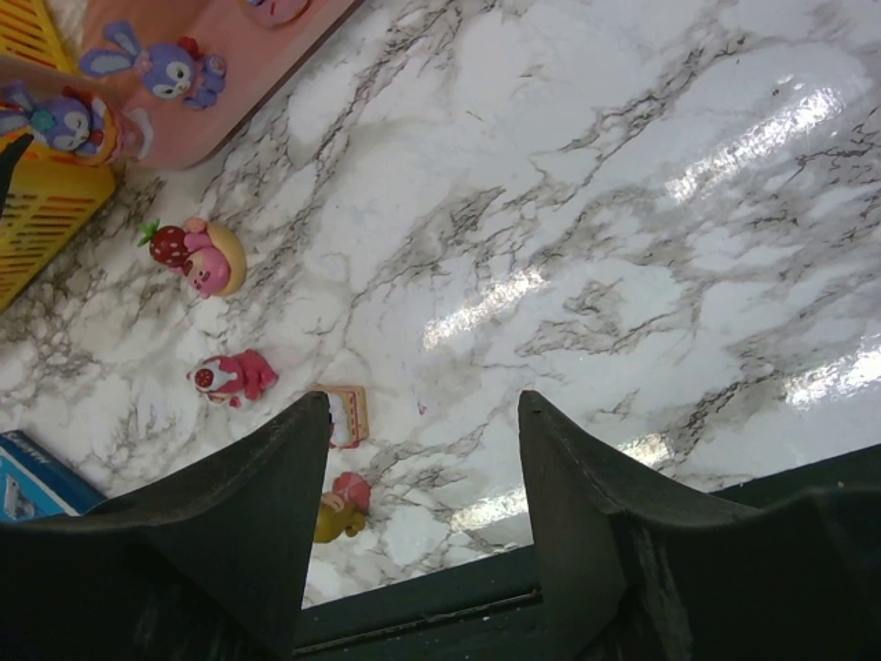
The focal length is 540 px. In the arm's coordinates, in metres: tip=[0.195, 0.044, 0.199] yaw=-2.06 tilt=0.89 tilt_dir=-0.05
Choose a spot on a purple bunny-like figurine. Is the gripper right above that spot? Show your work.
Purple bunny-like figurine: pixel (172, 69)
Where the gripper would land: (583, 339)
Offset right in the picture: about -0.246 m
Offset up in the picture: about 0.174 m
Picture right, in the arm's axes = (cos(yaw), sin(yaw)) = (cos(-2.06), sin(-2.06)) = (-0.470, -0.883)
Picture up, in the arm's axes = (-sin(yaw), cos(yaw)) = (0.883, -0.470)
Move = offset right * picture right + offset up * picture up = -0.246 * (-0.470, -0.883) + 0.174 * (0.883, -0.470) = (0.269, 0.135) m
Goal = tip + move = (0.195, 0.044) + (0.269, 0.135) = (0.464, 0.179) m
Length of the move = sqrt(0.269^2 + 0.135^2) = 0.301 m
Lined up (within 0.02 m)? 0.301 >= 0.02, so no
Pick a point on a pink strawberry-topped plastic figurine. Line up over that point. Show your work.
Pink strawberry-topped plastic figurine: pixel (218, 378)
Where the gripper would land: (583, 339)
Offset right in the picture: about -0.244 m
Offset up in the picture: about -0.031 m
Picture right, in the arm's axes = (cos(yaw), sin(yaw)) = (cos(-2.06), sin(-2.06)) = (-0.470, -0.883)
Picture up, in the arm's axes = (-sin(yaw), cos(yaw)) = (0.883, -0.470)
Move = offset right * picture right + offset up * picture up = -0.244 * (-0.470, -0.883) + (-0.031) * (0.883, -0.470) = (0.087, 0.230) m
Goal = tip + move = (0.195, 0.044) + (0.087, 0.230) = (0.282, 0.274) m
Length of the move = sqrt(0.087^2 + 0.230^2) = 0.246 m
Lined up before the move (within 0.02 m)? 0.246 >= 0.02, so no
